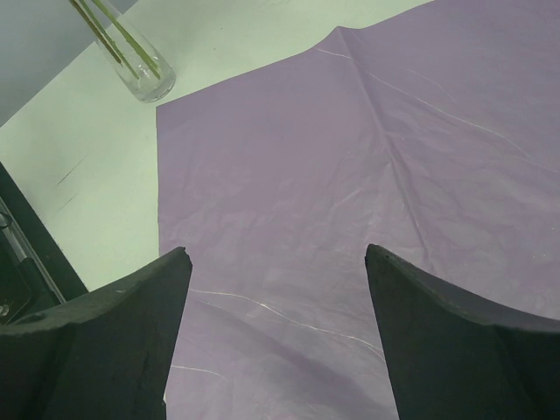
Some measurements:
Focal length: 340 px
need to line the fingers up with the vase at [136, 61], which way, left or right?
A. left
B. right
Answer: A.
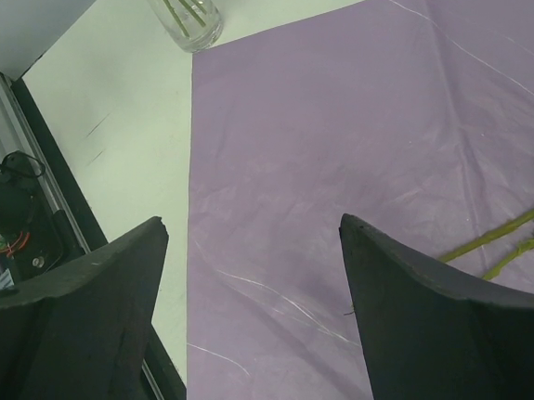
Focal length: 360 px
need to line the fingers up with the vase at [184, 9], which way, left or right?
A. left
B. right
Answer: A.
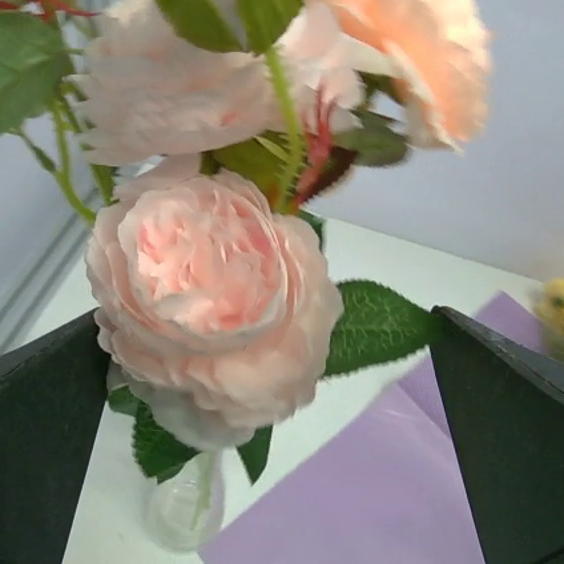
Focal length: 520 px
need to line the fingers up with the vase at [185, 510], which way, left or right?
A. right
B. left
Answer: B.
